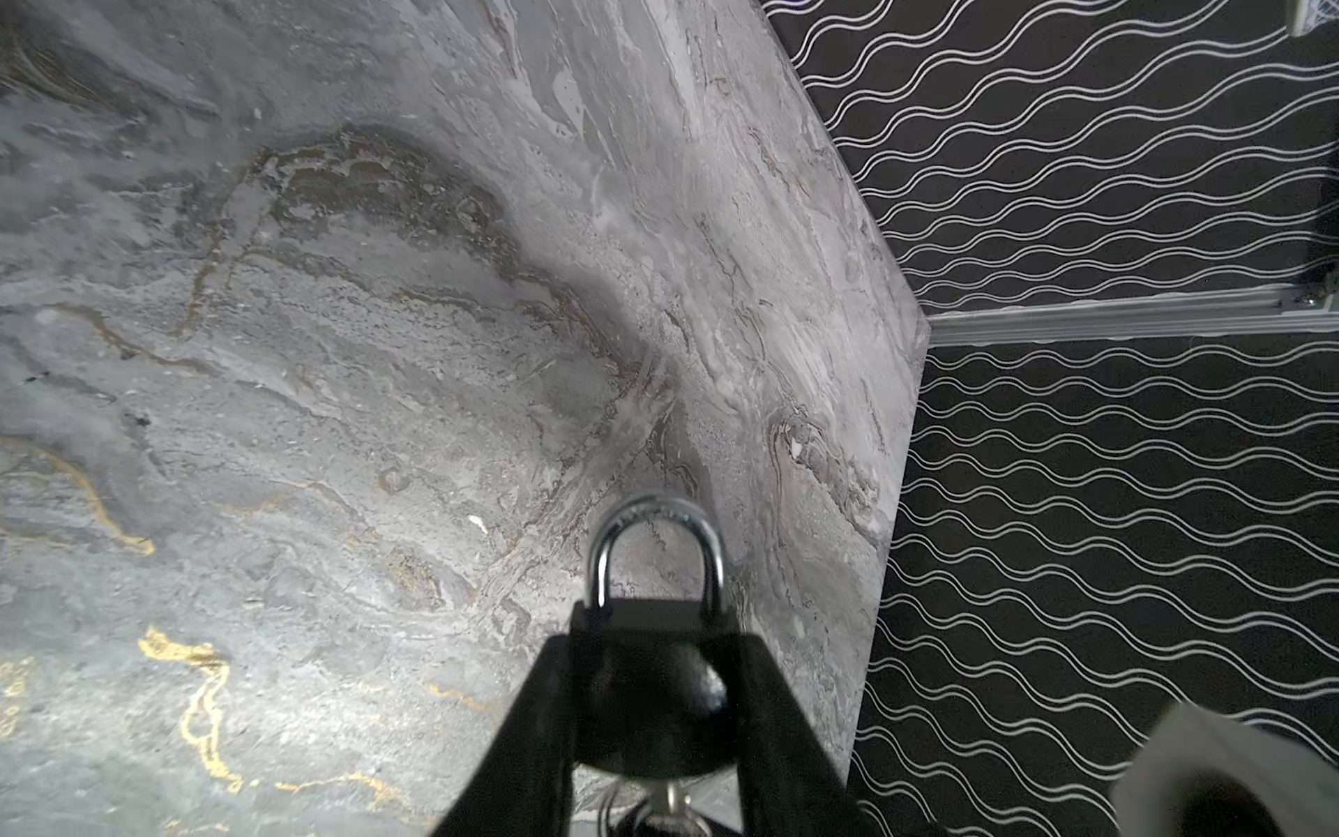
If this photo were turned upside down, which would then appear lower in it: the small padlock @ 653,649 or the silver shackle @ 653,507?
The silver shackle.
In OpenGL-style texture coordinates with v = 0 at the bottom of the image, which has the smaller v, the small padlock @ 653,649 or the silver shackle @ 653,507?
The small padlock.
